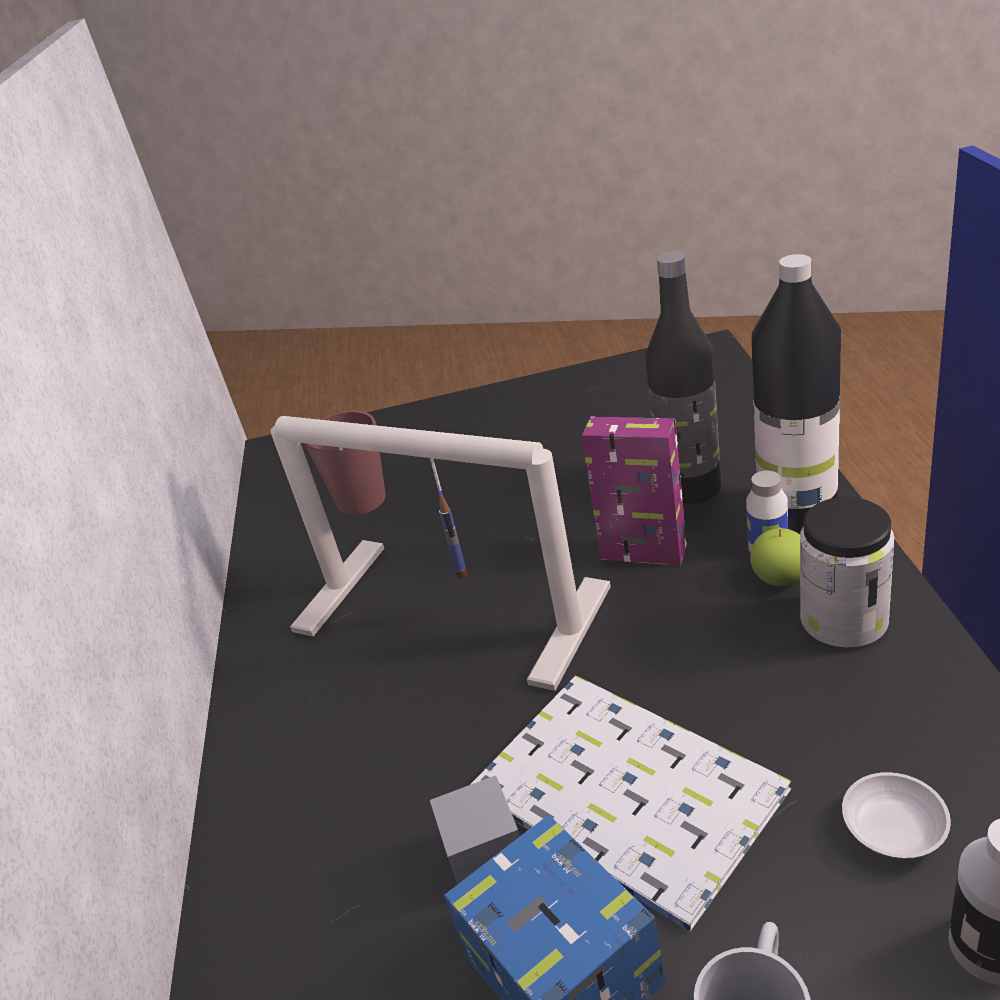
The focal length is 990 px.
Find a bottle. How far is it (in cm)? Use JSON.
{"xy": [684, 382], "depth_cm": 110.0}
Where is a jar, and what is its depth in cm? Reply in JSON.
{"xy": [846, 571], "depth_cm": 90.9}
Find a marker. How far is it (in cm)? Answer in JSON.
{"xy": [452, 538], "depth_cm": 103.5}
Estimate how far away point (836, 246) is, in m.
3.179
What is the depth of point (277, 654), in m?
1.113
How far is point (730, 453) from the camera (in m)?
1.268
